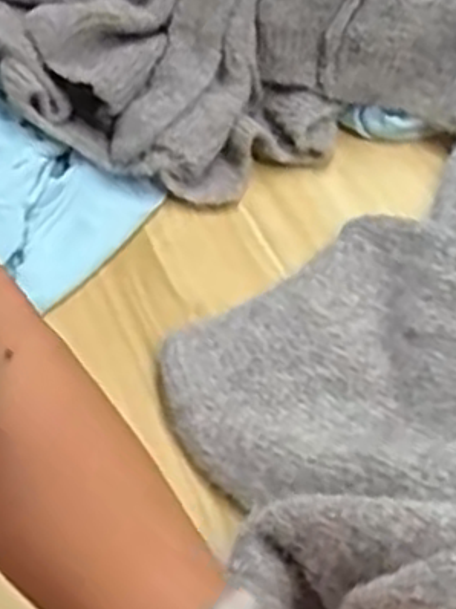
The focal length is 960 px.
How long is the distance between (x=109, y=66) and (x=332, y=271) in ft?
0.814

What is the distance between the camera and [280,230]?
0.736 m

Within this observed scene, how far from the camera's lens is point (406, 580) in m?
0.437

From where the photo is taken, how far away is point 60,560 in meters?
0.379

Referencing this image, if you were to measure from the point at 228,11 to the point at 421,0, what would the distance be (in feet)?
0.500

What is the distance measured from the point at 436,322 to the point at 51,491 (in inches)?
11.99

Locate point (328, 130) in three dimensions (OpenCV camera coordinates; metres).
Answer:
(0.082, -0.142, 0.777)

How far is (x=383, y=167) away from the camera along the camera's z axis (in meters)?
0.758

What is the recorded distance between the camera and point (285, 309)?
658 millimetres

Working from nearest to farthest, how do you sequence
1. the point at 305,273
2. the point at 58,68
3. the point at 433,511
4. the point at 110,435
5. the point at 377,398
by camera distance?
the point at 110,435, the point at 433,511, the point at 377,398, the point at 305,273, the point at 58,68

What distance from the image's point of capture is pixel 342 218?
724mm

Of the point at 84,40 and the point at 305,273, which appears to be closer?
the point at 305,273

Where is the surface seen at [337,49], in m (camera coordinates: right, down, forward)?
(0.087, -0.203, 0.751)

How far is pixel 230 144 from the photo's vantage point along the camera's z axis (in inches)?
30.09

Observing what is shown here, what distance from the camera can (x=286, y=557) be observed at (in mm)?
511

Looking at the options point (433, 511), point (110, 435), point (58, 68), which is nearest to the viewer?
point (110, 435)

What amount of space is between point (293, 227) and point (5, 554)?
398 mm

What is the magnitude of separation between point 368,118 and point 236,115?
0.110 meters

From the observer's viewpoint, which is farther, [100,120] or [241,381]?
[100,120]

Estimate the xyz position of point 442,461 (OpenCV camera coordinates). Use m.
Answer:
(0.113, 0.082, 0.505)

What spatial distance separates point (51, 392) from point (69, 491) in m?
0.038

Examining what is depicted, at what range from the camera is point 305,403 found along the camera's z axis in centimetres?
61.0

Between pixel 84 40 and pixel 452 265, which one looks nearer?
pixel 452 265
